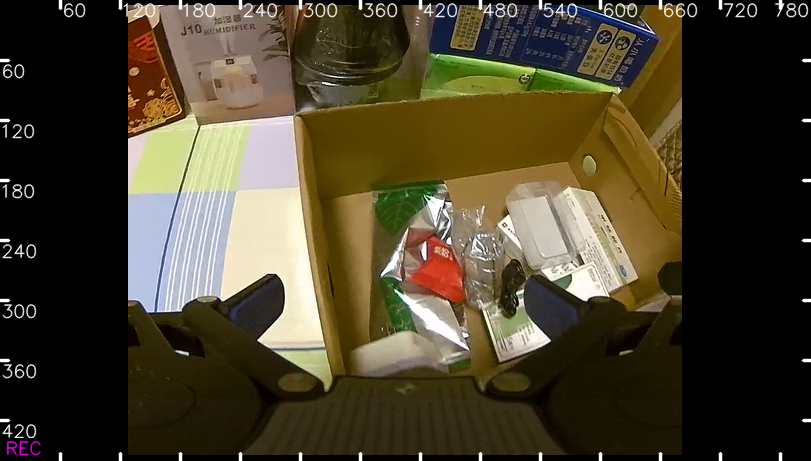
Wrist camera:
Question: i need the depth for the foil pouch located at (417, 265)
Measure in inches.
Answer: 11.1 inches

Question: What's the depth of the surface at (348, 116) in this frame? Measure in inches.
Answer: 10.1 inches

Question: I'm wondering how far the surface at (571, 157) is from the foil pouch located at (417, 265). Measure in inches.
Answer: 9.5 inches

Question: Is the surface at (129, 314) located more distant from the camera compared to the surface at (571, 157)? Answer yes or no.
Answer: no

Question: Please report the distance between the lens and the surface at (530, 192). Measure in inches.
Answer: 13.3 inches

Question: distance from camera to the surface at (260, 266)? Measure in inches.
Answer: 12.5 inches

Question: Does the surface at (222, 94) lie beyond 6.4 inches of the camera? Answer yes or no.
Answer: yes

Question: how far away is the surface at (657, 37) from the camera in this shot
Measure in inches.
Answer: 10.9 inches

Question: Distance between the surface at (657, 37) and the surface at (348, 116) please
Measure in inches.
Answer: 13.2 inches

